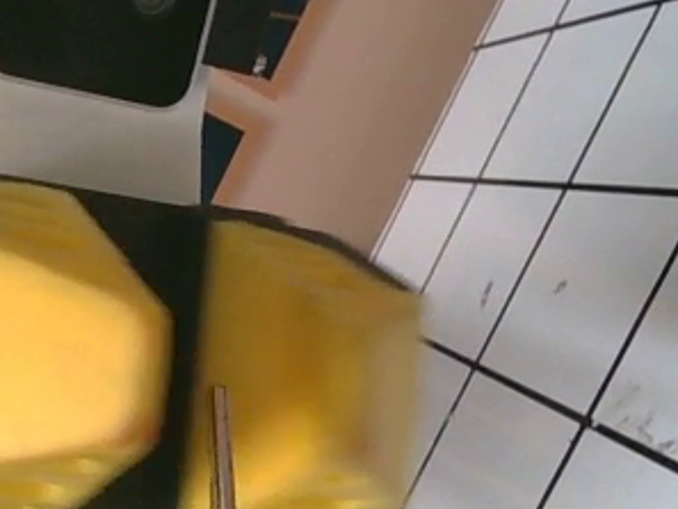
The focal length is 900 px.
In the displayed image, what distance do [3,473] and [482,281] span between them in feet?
1.383

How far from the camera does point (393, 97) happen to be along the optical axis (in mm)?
721

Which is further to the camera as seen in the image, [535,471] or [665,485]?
[535,471]

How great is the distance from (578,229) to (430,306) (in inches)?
4.82

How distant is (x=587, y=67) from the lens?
0.512 m

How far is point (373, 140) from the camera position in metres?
0.719

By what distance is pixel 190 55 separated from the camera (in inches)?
6.89

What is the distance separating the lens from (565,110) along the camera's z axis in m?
0.513

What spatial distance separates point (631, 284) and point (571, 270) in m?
0.045

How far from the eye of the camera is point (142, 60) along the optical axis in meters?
0.172

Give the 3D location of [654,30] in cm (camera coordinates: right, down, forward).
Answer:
(15.0, -10.7, 46.9)

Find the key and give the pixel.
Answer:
[220,507]

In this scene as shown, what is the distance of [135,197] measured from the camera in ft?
0.562

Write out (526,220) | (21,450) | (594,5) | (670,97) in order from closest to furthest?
(21,450) < (670,97) < (526,220) < (594,5)

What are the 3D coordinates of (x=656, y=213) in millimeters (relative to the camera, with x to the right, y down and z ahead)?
(131, -16, 400)

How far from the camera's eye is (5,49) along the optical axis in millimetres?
163

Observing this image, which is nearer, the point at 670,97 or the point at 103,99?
the point at 103,99
